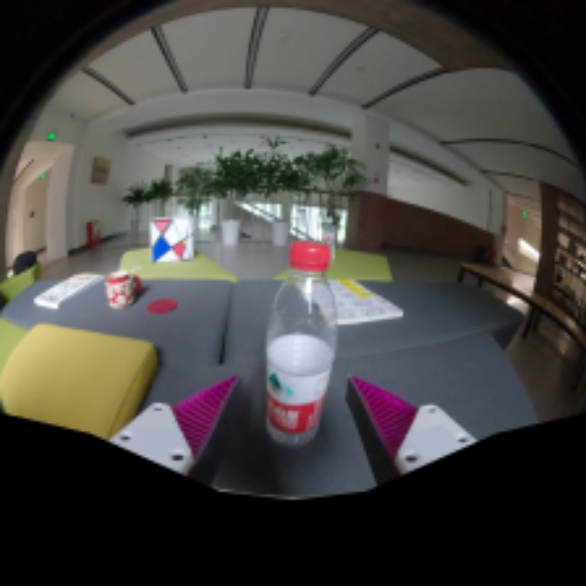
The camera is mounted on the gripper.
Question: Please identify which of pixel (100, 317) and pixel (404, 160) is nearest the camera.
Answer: Should be pixel (100, 317).

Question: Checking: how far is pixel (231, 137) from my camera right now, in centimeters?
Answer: I'd say 556.1cm.

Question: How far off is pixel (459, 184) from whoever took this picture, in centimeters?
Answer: That's 622.6cm.

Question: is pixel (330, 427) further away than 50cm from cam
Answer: No

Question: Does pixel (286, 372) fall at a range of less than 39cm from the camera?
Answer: Yes

